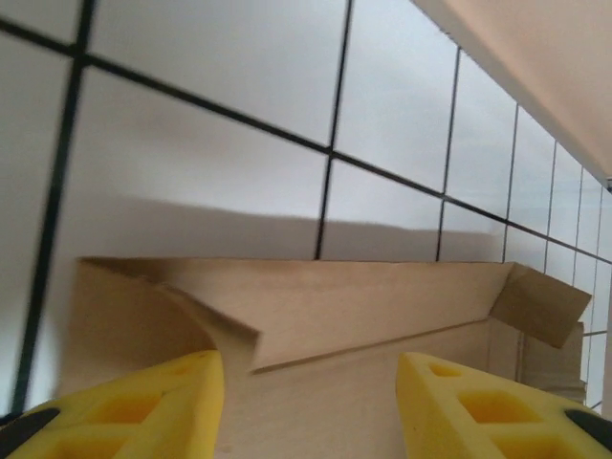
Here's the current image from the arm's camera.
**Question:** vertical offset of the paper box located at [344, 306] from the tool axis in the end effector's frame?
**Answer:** down: 3.6 cm

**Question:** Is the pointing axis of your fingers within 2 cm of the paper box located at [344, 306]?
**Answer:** no

